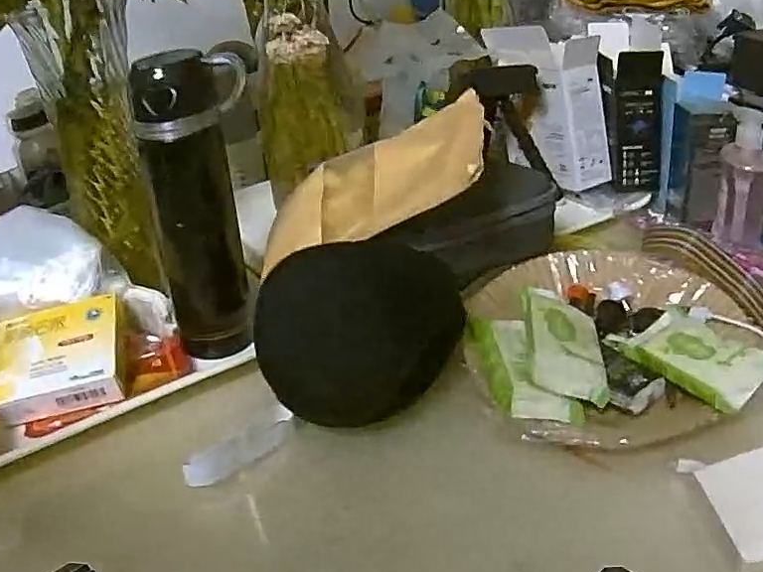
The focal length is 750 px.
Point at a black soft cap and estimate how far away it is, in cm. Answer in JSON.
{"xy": [360, 324], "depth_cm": 47.1}
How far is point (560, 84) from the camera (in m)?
0.67
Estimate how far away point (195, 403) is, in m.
0.54
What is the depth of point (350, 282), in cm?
47.0
